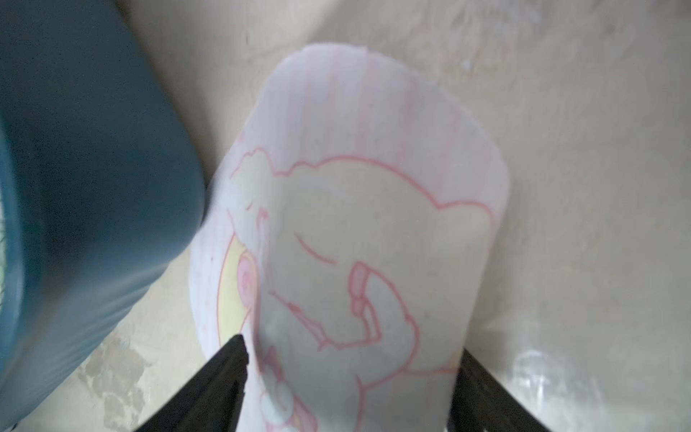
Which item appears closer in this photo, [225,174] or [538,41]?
[538,41]

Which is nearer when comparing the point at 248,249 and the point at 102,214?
the point at 102,214

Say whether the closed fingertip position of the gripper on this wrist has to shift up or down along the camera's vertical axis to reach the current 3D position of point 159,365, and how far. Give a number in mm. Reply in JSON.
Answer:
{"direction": "down", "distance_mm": 46}

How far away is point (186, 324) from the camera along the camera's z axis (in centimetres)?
15.1

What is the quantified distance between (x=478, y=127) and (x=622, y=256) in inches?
2.32

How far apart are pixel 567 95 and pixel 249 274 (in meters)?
0.134

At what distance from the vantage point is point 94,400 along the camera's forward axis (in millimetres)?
202

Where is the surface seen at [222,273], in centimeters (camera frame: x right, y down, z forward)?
(-6.1, 2.8, 12.4)

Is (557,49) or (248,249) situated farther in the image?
(248,249)

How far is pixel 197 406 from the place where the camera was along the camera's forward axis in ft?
0.211

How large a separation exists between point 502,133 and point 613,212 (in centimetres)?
4.0

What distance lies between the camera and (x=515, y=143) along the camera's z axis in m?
0.083

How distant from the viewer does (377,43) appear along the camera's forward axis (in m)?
0.090

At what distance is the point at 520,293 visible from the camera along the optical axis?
0.289 feet

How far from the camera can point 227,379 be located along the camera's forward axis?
0.263ft

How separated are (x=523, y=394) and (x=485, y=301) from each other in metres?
0.035

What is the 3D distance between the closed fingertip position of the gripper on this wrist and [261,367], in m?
0.033

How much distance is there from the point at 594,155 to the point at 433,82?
5.5 cm

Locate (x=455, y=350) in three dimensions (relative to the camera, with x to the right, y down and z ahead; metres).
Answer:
(0.040, 0.044, 0.085)

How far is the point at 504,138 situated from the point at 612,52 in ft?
0.114

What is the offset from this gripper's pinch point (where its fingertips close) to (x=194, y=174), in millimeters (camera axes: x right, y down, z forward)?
(-70, -68, 19)

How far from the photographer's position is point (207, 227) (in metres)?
0.128

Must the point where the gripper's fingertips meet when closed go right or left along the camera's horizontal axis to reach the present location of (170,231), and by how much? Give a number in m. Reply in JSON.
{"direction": "left", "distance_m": 0.077}

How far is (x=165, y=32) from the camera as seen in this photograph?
12.0 centimetres

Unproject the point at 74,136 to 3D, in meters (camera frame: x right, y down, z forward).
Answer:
(-0.088, -0.024, 0.080)
